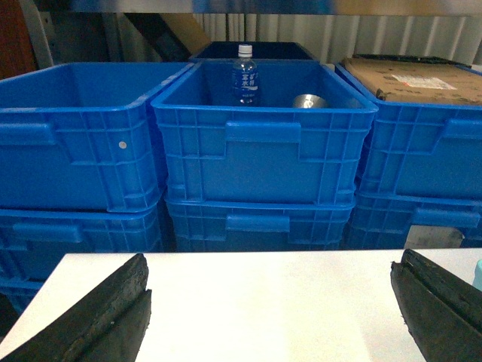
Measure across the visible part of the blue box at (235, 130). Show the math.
Actual size ~ 29.2 cm
Endpoints: (160, 129), (366, 134)
Size in pixels = sqrt((366 - 160)**2 + (134 - 129)**2) = 206 px
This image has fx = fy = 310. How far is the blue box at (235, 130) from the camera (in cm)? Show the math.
Depth = focal length * actual size / size in pixels = 310 * 29.2 / 206 = 43.9 cm
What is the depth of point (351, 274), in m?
0.43
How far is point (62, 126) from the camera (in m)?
0.39
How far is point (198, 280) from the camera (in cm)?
42.4
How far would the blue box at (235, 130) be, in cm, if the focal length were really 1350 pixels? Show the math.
Depth = focal length * actual size / size in pixels = 1350 * 29.2 / 206 = 191.4 cm
